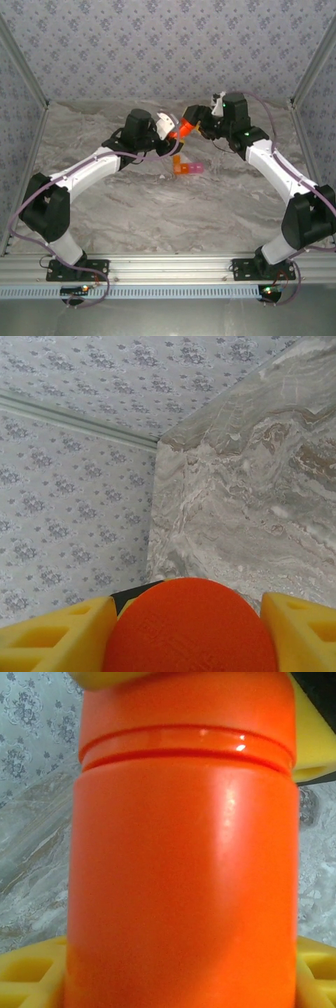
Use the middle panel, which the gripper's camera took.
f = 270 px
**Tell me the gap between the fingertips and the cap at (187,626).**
I estimate 12 millimetres.

